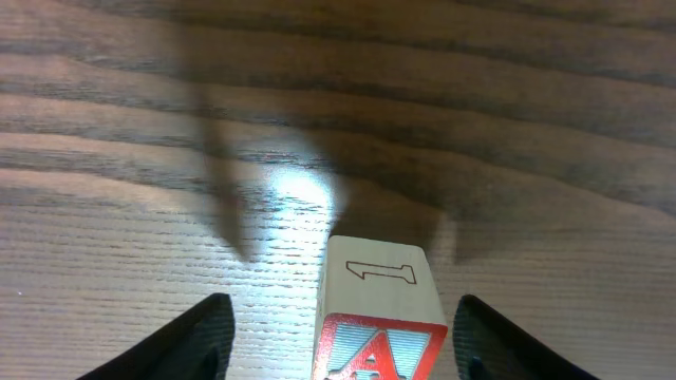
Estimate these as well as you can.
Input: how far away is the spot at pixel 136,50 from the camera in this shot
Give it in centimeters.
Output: 7.8 cm
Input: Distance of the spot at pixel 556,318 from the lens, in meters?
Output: 0.121 m
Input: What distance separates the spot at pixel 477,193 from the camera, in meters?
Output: 0.097 m
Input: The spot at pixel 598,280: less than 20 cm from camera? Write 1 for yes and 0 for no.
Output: 1
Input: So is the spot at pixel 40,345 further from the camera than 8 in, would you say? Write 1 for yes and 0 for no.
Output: 0
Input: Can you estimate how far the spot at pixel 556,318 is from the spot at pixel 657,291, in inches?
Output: 1.3 in
